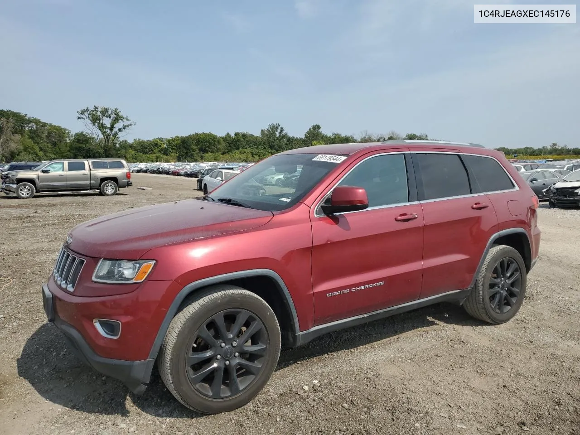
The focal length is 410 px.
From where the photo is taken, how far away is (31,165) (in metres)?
25.9

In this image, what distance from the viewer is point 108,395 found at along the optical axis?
9.59 ft

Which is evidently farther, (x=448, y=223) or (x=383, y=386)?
(x=448, y=223)

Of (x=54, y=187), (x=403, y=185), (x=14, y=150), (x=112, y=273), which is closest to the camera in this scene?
(x=112, y=273)

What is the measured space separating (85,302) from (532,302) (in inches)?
187

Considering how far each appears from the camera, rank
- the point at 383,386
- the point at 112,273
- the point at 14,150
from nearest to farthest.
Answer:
the point at 112,273 → the point at 383,386 → the point at 14,150

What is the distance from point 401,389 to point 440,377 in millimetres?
387

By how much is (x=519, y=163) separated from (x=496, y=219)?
27.9 metres

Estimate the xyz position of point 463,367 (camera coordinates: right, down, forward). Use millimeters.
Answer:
(1407, 1216, 3332)

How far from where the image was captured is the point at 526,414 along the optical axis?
8.96 feet

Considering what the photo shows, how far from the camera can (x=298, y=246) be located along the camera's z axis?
2893mm

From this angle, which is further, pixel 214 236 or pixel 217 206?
pixel 217 206

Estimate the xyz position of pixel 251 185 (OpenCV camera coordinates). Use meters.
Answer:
(-0.36, -0.30, 3.78)

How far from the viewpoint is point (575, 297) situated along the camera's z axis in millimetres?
4996

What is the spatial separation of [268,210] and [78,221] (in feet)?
32.4

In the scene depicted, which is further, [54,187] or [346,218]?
[54,187]

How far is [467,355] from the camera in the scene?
11.7ft

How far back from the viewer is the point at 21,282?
541 cm

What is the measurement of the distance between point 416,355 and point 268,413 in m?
1.48

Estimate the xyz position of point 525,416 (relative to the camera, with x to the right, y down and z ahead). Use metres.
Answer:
(1.56, 1.31, 2.72)

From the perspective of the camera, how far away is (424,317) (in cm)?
442

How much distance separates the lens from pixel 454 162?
403 cm

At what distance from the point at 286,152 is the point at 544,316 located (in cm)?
327
